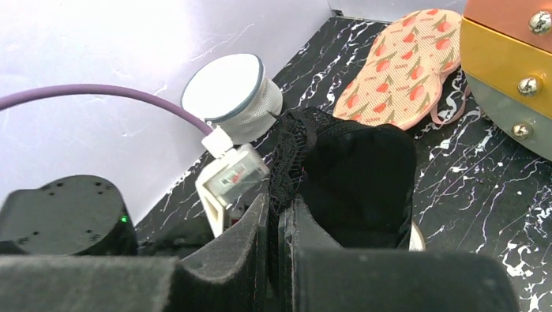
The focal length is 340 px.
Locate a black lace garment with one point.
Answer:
[355, 174]

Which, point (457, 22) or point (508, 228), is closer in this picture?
point (508, 228)

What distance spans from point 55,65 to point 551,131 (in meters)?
0.692

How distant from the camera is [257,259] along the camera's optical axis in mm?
91

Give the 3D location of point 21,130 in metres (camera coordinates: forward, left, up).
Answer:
(0.558, 0.398, 0.039)

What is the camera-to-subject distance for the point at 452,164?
0.477 m

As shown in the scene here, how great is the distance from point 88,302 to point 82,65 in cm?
64.4

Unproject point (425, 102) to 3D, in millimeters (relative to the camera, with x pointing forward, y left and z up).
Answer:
(487, -218, 78)

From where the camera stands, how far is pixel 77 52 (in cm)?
56.8

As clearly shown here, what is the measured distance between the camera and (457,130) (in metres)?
0.506

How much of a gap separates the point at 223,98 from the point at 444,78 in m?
0.374

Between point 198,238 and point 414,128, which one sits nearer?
point 198,238

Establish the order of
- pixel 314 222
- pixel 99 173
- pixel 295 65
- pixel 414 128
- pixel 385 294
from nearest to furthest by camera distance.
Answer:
pixel 385 294
pixel 314 222
pixel 414 128
pixel 99 173
pixel 295 65

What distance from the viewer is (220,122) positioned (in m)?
0.599

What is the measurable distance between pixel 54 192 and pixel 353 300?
22.7cm

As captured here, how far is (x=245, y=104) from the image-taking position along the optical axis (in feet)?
1.936

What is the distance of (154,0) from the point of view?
0.611m

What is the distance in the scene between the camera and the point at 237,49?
0.751 meters
